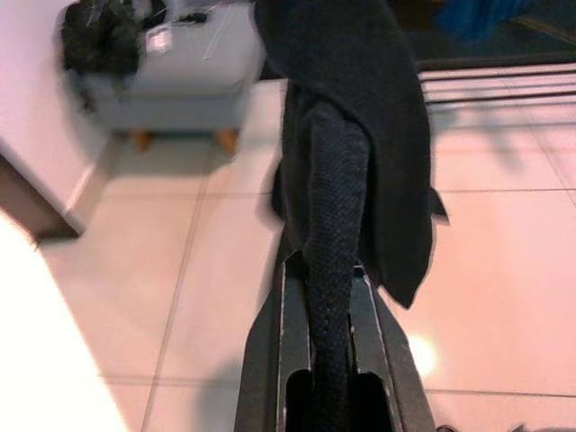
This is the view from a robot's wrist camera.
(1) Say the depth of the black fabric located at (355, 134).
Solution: approx. 87 mm
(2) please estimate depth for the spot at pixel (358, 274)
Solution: approx. 85 mm
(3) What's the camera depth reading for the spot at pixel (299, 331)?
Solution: approx. 70 mm
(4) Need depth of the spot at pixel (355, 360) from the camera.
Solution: approx. 67 mm
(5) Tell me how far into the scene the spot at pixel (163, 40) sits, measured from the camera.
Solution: approx. 972 mm
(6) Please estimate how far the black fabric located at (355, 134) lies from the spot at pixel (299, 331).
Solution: approx. 47 mm
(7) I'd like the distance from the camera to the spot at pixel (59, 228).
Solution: approx. 1002 mm
